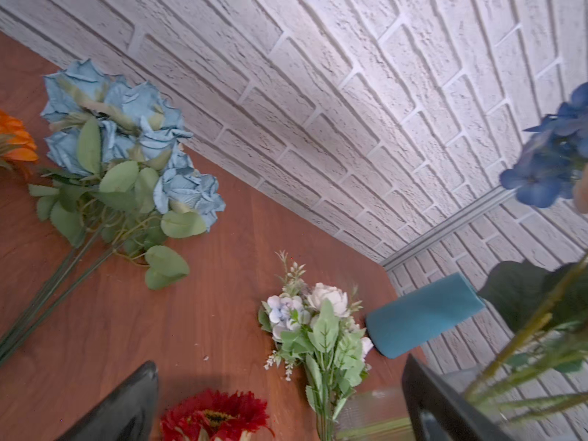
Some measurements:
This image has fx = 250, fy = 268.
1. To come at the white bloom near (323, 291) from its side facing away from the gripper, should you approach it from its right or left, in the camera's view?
right
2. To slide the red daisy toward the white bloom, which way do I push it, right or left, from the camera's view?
right
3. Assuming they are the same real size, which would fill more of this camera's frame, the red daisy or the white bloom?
the red daisy
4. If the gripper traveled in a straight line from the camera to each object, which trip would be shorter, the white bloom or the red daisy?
the red daisy
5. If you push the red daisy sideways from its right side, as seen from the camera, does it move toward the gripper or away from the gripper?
away from the gripper
